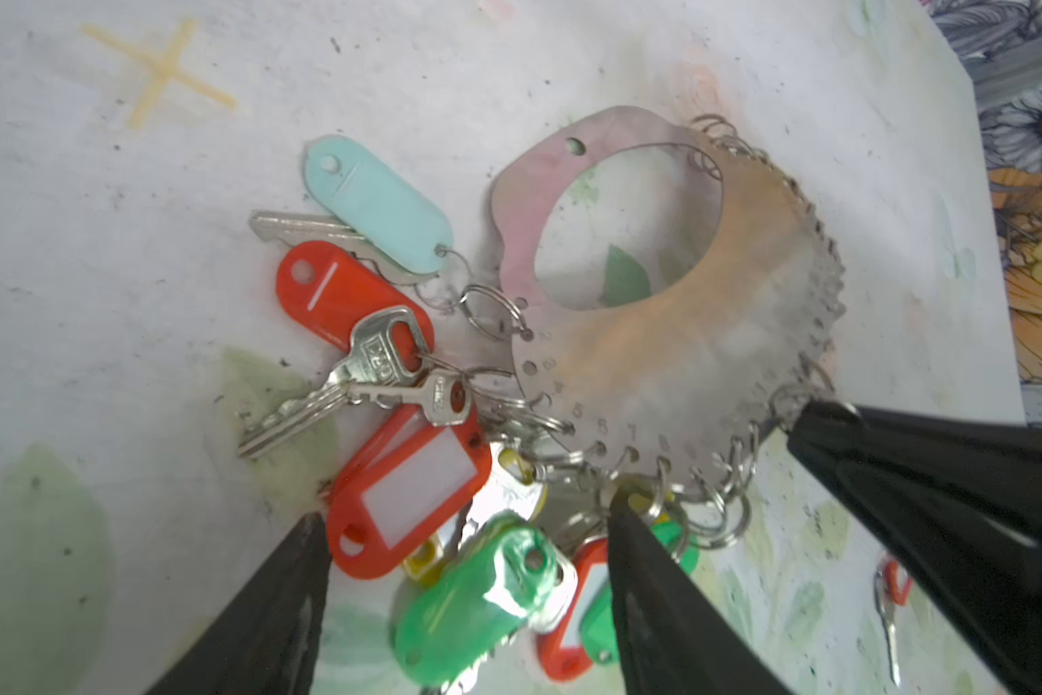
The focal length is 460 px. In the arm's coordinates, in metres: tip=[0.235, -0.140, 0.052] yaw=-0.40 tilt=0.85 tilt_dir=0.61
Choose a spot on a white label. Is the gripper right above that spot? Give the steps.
White label: pixel (426, 479)
Going straight down, the gripper lands at: (408, 513)
Offset right in the image ≈ 0.005 m
Offset up in the image ≈ 0.006 m
Image right, in the arm's axes = (cos(yaw), sin(yaw)) = (cos(-0.40), sin(-0.40)) = (0.921, -0.389)
Image up, in the arm's axes = (-sin(yaw), cos(yaw)) = (0.389, 0.921)
Move = offset right × image right + offset up × image up = 0.005 × (0.921, -0.389) + 0.006 × (0.389, 0.921) = (0.007, 0.004) m
Goal = tip + move = (0.235, -0.140) + (0.007, 0.004) = (0.242, -0.136) m
Distance to move = √(0.007² + 0.004²) = 0.008 m
Lined up (within 0.02 m)? 0.008 < 0.02, so yes
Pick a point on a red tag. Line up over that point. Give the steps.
Red tag: pixel (332, 291)
Going straight down, the gripper lands at: (408, 513)
Offset right in the image ≈ -0.022 m
Offset up in the image ≈ 0.053 m
Image right, in the arm's axes = (cos(yaw), sin(yaw)) = (cos(-0.40), sin(-0.40)) = (0.921, -0.389)
Image up, in the arm's axes = (-sin(yaw), cos(yaw)) = (0.389, 0.921)
Move = offset right × image right + offset up × image up = -0.022 × (0.921, -0.389) + 0.053 × (0.389, 0.921) = (0.000, 0.057) m
Goal = tip + move = (0.235, -0.140) + (0.000, 0.057) = (0.235, -0.083) m
Distance to move = √(0.000² + 0.057²) = 0.057 m
Lined up before moving (within 0.02 m)? 0.057 ≥ 0.02, so no
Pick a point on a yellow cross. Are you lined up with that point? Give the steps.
Yellow cross: pixel (165, 71)
Going straight down, the gripper lands at: (408, 513)
Offset right in the image ≈ -0.066 m
Offset up in the image ≈ 0.101 m
Image right, in the arm's axes = (cos(yaw), sin(yaw)) = (cos(-0.40), sin(-0.40)) = (0.921, -0.389)
Image up, in the arm's axes = (-sin(yaw), cos(yaw)) = (0.389, 0.921)
Move = offset right × image right + offset up × image up = -0.066 × (0.921, -0.389) + 0.101 × (0.389, 0.921) = (-0.021, 0.119) m
Goal = tip + move = (0.235, -0.140) + (-0.021, 0.119) = (0.214, -0.021) m
Distance to move = √((-0.021)² + 0.119²) = 0.121 m
Lined up (within 0.02 m)? 0.121 ≥ 0.02, so no
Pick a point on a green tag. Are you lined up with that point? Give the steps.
Green tag: pixel (498, 584)
Going straight down, the gripper lands at: (408, 513)
Offset right in the image ≈ 0.023 m
Offset up in the image ≈ -0.018 m
Image right, in the arm's axes = (cos(yaw), sin(yaw)) = (cos(-0.40), sin(-0.40)) = (0.921, -0.389)
Image up, in the arm's axes = (-sin(yaw), cos(yaw)) = (0.389, 0.921)
Move = offset right × image right + offset up × image up = 0.023 × (0.921, -0.389) + (-0.018) × (0.389, 0.921) = (0.014, -0.026) m
Goal = tip + move = (0.235, -0.140) + (0.014, -0.026) = (0.249, -0.166) m
Distance to move = √(0.014² + (-0.026)²) = 0.030 m
Lined up (within 0.02 m)? 0.030 ≥ 0.02, so no
